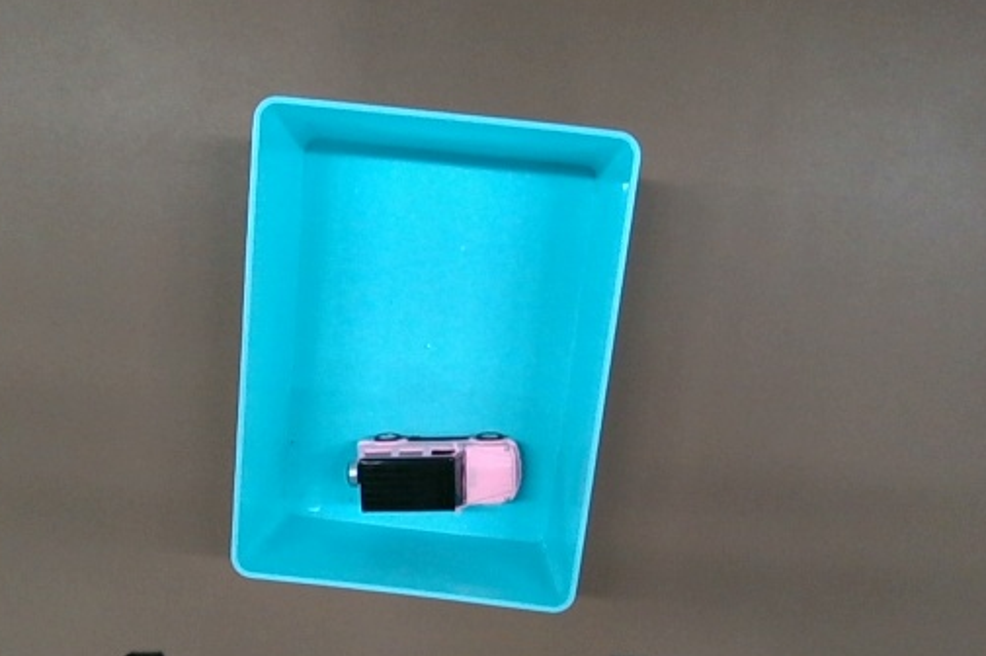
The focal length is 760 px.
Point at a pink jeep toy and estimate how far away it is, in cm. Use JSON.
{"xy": [403, 473], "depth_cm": 55.9}
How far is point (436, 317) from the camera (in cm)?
58.6
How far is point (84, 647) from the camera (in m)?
0.656
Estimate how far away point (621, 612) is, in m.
0.627
